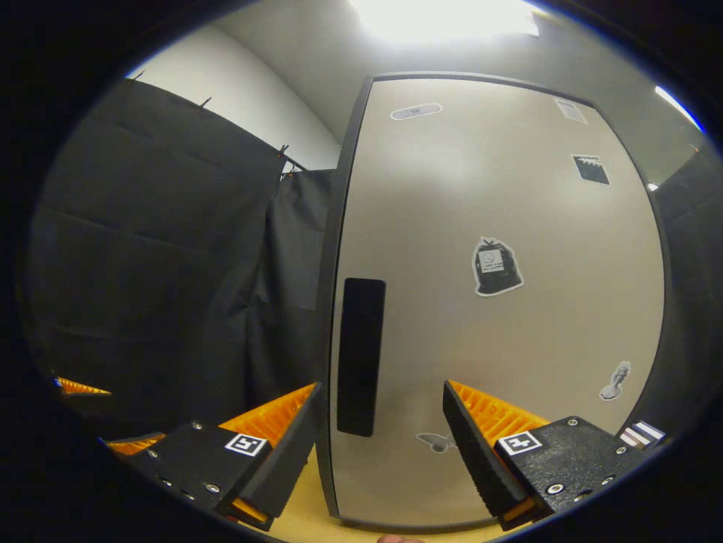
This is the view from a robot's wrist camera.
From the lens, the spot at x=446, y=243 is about 18.9 cm away.
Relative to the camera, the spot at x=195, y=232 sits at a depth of 66.0 cm.
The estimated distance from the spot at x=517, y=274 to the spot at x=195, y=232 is 86.3 cm.
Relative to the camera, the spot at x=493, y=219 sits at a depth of 17.8 cm.
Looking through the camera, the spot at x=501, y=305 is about 16.8 cm away.
